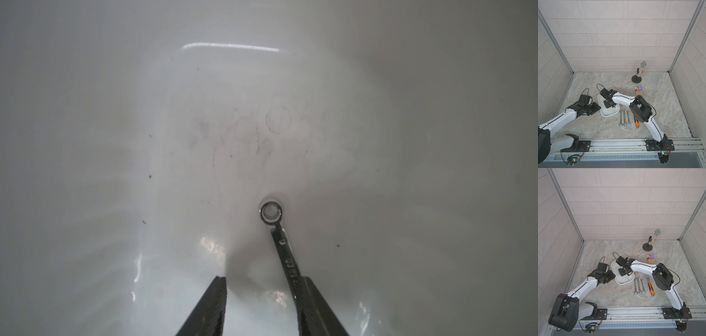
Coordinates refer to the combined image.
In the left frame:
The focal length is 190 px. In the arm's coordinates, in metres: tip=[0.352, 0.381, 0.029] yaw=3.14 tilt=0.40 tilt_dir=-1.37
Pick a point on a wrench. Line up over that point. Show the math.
Wrench: at (284, 247)
Where the gripper would land: (265, 271)
Error right in the picture ≈ 0.010 m
Error up in the picture ≈ 0.014 m
Picture right, in the arm's axes = (cos(yaw), sin(yaw)) = (cos(3.14), sin(3.14)) = (-1.000, 0.002)
Picture up, in the arm's axes = (-sin(yaw), cos(yaw)) = (-0.002, -1.000)
Move = error right × picture right + error up × picture up = 0.010 × (-1.000, 0.002) + 0.014 × (-0.002, -1.000) = (-0.010, -0.014) m
New position = tip + move = (0.352, 0.381) + (-0.010, -0.014) = (0.342, 0.367) m
Distance to move = √((-0.010)² + (-0.014)²) = 0.017 m
Lined up already (within 0.02 m)? 0.017 < 0.02, so yes
